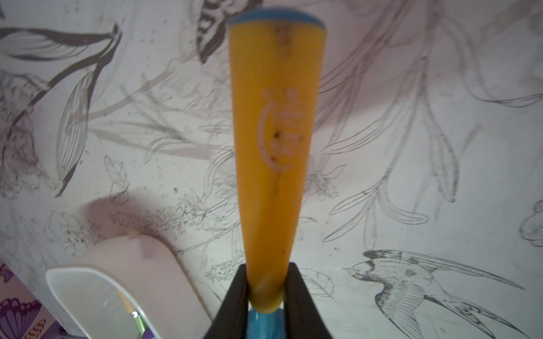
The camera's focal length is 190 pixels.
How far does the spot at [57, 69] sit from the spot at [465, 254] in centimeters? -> The segment joining the spot at [465, 254] and the spot at [57, 69] has a length of 40.2cm.
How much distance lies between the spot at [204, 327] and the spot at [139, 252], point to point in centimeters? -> The 3D distance between the spot at [204, 327] and the spot at [139, 252] comes to 13.5cm.
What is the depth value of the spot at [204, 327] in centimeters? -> Measured from the camera, the spot at [204, 327] is 26.0cm away.
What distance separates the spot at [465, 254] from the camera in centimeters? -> From where the picture was taken, the spot at [465, 254] is about 14.7cm away.
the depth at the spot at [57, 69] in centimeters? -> Seen from the camera, the spot at [57, 69] lies at a depth of 19.5cm.
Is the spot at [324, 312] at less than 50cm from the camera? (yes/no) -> yes
